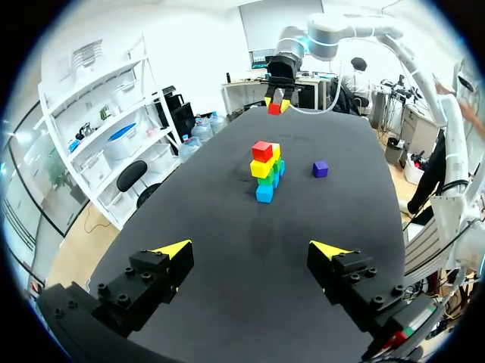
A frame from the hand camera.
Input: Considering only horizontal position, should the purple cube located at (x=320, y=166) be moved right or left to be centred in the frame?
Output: left
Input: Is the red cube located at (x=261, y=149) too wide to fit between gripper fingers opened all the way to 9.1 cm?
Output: no
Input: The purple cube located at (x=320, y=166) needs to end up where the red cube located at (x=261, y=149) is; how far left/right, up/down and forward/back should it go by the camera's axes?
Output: left by 15.6 cm / up by 2.3 cm / back by 7.0 cm
